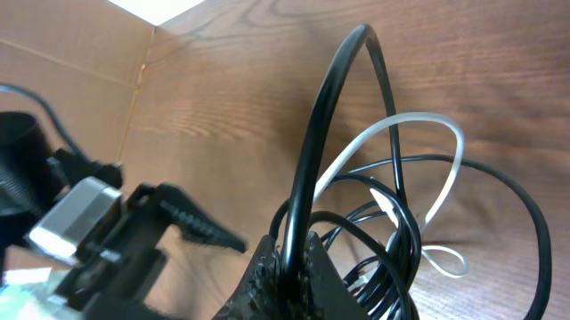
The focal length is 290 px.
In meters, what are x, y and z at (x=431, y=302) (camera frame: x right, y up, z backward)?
(0.136, -0.132, -0.261)

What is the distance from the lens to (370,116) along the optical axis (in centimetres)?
34.2

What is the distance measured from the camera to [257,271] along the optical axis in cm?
6.9

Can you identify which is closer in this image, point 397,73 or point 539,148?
point 539,148

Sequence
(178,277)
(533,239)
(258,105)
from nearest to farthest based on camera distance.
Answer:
(533,239) → (258,105) → (178,277)

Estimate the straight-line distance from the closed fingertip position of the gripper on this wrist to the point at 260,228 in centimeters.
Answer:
34.2

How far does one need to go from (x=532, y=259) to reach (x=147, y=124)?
33.41 inches

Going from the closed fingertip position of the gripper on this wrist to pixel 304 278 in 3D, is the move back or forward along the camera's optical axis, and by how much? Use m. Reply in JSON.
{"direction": "back", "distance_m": 0.019}

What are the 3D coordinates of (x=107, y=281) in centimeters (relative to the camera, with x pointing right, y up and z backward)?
(-12.6, -8.8, -20.6)

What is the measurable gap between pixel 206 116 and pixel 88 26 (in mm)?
541

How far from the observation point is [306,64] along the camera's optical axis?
434 millimetres

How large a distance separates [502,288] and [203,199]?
457 mm

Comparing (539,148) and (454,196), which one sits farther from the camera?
(454,196)

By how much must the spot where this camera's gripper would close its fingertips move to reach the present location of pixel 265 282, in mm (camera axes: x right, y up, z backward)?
(-4, 5, 25)

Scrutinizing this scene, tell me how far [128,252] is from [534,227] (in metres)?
0.313

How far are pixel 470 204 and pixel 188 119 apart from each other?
0.566 m

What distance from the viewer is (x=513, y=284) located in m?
0.226

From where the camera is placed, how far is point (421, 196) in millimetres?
286

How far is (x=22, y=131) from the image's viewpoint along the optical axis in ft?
0.690

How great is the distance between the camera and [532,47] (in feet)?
0.817

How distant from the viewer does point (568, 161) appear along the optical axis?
21.9 cm

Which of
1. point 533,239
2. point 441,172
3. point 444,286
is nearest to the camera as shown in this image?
point 533,239

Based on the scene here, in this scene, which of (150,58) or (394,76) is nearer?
(394,76)

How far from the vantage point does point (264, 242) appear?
86 millimetres

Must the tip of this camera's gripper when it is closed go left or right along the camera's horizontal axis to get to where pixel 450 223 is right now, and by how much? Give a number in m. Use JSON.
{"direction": "right", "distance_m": 0.155}

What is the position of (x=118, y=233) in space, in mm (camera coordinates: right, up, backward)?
(-122, -56, -215)

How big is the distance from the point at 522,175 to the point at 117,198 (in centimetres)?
31.0
